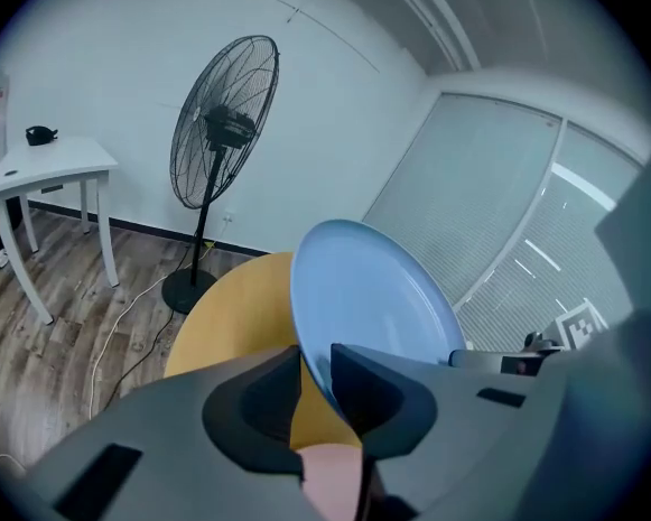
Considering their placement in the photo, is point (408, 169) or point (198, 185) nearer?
point (198, 185)

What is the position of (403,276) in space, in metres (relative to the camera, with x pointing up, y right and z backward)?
(-0.021, 0.105, -0.215)

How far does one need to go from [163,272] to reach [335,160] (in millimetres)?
1605

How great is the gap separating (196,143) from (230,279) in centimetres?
64.7

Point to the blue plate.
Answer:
(373, 299)

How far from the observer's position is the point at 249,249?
154.6 cm

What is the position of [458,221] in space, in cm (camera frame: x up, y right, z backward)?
(26.0, 87.5, -94.6)

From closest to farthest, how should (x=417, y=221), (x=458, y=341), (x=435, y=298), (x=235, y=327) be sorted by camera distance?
(x=458, y=341) → (x=435, y=298) → (x=235, y=327) → (x=417, y=221)

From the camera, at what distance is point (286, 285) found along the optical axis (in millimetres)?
433

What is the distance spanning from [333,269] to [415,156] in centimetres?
164.7

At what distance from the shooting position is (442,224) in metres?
1.03

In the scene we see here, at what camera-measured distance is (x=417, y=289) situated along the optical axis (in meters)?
0.21

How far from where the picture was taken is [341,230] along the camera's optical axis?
0.588 ft

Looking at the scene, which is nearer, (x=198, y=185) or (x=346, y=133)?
(x=198, y=185)

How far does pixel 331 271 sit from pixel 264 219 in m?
1.44

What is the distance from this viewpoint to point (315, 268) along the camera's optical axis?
5.57 inches

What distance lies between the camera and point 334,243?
165 millimetres

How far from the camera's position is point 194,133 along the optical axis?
0.47 metres
